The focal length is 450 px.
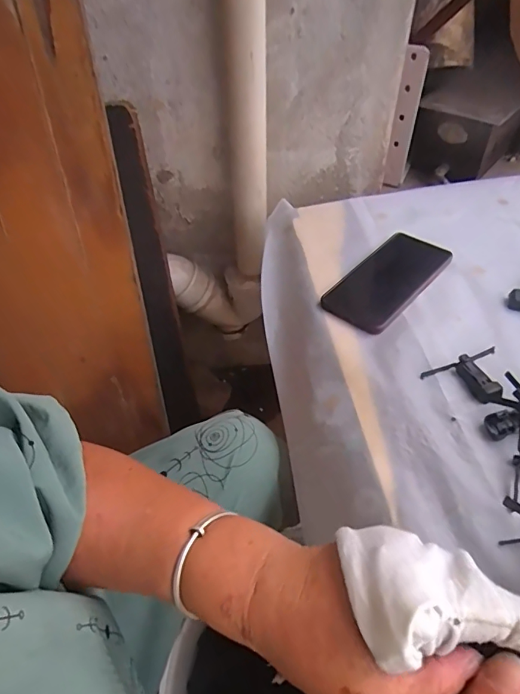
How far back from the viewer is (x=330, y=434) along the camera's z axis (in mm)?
404

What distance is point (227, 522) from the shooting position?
0.855 feet

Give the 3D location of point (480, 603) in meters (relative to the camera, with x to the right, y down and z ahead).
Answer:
(0.094, 0.109, 0.194)

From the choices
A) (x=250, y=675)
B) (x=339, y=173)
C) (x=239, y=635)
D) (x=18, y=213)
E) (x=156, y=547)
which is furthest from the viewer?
(x=339, y=173)

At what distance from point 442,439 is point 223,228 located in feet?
1.685

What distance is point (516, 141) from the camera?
2.518 ft

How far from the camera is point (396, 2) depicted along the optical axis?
517mm

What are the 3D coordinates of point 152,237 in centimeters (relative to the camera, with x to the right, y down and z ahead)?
(-15.7, -15.9, 65.8)

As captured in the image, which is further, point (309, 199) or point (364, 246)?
point (309, 199)

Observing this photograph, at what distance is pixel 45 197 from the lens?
0.599 metres

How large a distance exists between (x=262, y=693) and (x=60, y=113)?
0.699 meters

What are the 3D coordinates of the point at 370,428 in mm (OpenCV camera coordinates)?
(95, 70, 388)

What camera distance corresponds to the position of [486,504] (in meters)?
0.340

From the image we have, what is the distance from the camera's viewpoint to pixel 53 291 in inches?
26.94

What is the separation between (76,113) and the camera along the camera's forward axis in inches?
20.62

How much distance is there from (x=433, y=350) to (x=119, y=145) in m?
0.456

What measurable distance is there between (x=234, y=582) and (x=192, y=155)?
58.4cm

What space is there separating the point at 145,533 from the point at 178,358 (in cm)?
56.7

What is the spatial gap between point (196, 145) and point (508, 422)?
52.6cm

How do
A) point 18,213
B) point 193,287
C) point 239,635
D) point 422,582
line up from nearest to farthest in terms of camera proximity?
1. point 422,582
2. point 239,635
3. point 18,213
4. point 193,287

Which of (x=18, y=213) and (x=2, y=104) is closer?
(x=2, y=104)

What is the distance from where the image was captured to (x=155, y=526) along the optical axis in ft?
0.837
